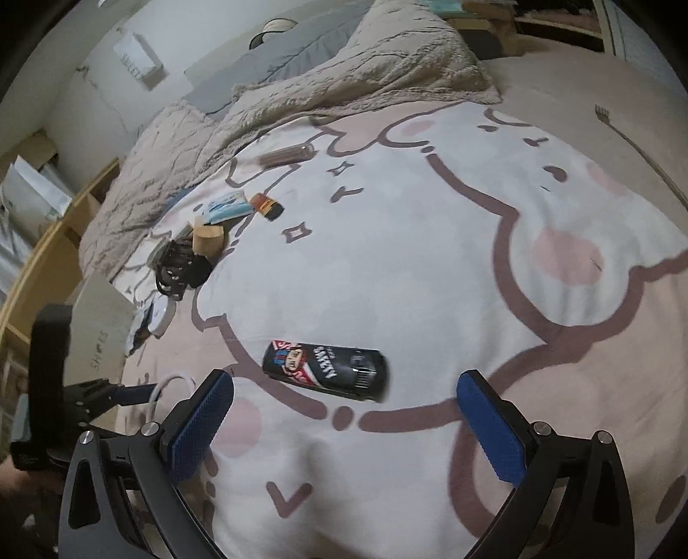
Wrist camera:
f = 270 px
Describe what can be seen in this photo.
A black item with the word SAFETY on it lies between two gripper jaws with blue pads. Further back on the left is a small cluster of objects, including a tangled black item and a light blue packet. A quilted, beige-grey cover is bunched up behind them, and a fork-like utensil lies on the right.
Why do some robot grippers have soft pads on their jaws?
Soft pads add grip and help keep objects from slipping or being damaged.
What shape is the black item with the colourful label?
Long with rounded sides
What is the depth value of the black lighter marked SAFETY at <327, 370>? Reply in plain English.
I'd say 138 mm.
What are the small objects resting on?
They are on a bed covered with a white and pink cartoon-patterned cloth.
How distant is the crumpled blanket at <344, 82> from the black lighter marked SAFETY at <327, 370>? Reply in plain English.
About 425 mm, straight-line.
